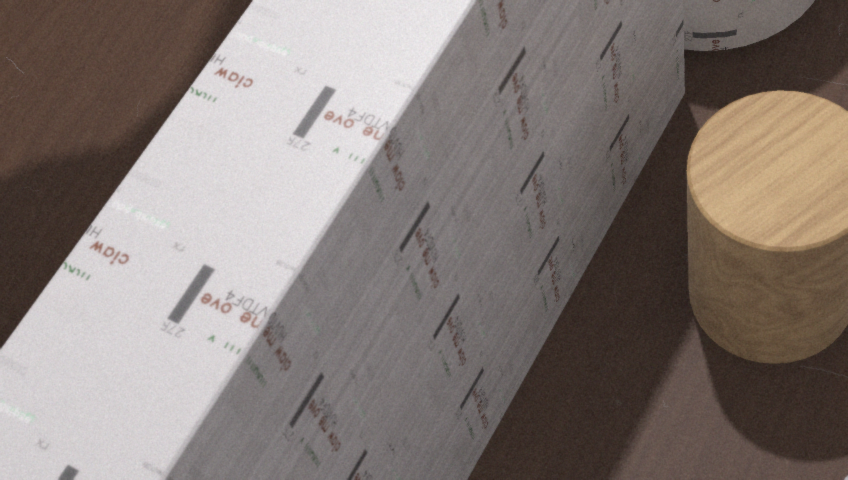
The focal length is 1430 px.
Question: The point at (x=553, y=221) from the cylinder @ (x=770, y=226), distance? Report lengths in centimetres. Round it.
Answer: 7

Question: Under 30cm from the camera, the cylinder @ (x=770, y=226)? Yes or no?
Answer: no

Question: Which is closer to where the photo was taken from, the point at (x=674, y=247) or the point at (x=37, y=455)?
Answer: point at (x=37, y=455)

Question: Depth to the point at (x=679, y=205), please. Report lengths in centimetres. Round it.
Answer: 51

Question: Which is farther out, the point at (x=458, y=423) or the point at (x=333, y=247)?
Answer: point at (x=458, y=423)

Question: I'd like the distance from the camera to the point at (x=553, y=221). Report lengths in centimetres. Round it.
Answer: 45

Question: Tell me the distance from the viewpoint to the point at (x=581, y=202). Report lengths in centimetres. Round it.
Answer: 46

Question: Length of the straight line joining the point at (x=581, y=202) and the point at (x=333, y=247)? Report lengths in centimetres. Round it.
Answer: 17

